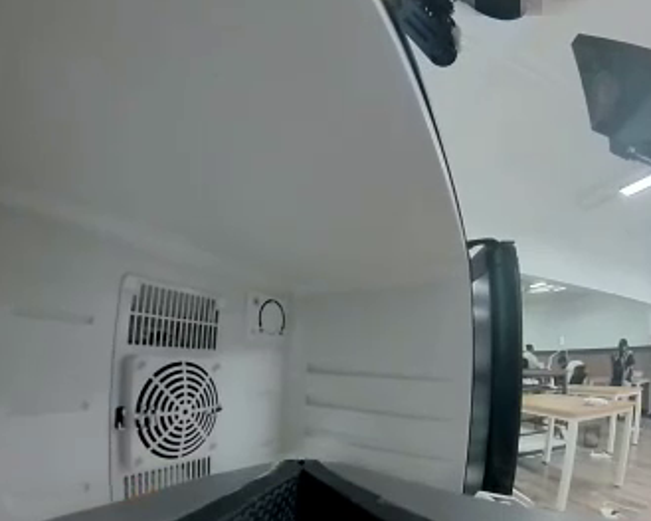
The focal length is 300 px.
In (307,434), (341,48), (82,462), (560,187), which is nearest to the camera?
(341,48)

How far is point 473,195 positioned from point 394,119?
374.9cm

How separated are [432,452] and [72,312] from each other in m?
0.34

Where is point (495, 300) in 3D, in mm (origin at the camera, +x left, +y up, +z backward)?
(-181, -37, -297)

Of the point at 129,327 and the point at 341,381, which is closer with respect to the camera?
the point at 129,327

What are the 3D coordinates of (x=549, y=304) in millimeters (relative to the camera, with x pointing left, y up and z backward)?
(-3678, -578, -4345)

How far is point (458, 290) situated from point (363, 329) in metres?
0.11

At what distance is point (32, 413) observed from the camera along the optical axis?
0.383 ft

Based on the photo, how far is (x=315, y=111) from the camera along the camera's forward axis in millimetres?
115

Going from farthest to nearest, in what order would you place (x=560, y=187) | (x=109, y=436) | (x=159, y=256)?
(x=560, y=187) > (x=159, y=256) > (x=109, y=436)

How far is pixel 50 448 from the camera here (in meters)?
0.12

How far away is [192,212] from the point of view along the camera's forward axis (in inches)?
7.35

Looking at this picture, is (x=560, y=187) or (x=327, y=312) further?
(x=560, y=187)

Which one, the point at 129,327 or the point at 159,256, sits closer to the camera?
the point at 129,327

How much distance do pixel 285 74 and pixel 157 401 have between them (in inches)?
8.65

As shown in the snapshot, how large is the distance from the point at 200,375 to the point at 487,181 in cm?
381.7

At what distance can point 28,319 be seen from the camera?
0.13 metres

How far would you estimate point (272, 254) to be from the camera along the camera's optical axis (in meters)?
0.26

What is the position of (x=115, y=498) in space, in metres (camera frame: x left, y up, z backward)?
(0.153, -0.169, -0.144)

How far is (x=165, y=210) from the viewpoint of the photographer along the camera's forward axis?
7.12 inches

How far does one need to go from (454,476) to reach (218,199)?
327 mm

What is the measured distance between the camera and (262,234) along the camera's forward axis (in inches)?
8.76

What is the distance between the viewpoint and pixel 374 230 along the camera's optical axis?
0.22 m
